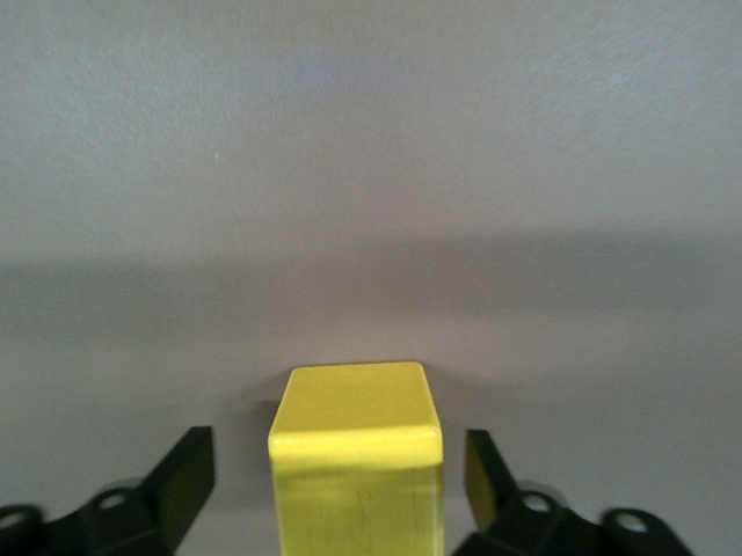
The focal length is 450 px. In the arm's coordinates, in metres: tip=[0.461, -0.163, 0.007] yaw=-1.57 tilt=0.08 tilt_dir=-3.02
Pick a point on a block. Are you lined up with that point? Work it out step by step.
Block: pixel (357, 447)
Where the gripper would land: (344, 442)
Offset right in the image ≈ 0.006 m
Offset up in the image ≈ 0.017 m
Image right, in the arm's axes = (cos(yaw), sin(yaw)) = (cos(-1.57), sin(-1.57)) = (0.001, -1.000)
Image up, in the arm's axes = (-sin(yaw), cos(yaw)) = (1.000, 0.001)
Move = offset right × image right + offset up × image up = 0.006 × (0.001, -1.000) + 0.017 × (1.000, 0.001) = (0.017, -0.006) m
Goal = tip + move = (0.461, -0.163) + (0.017, -0.006) = (0.478, -0.169) m
Distance to move = √(0.017² + (-0.006)²) = 0.018 m
Lined up (within 0.02 m)? 0.018 < 0.02, so yes
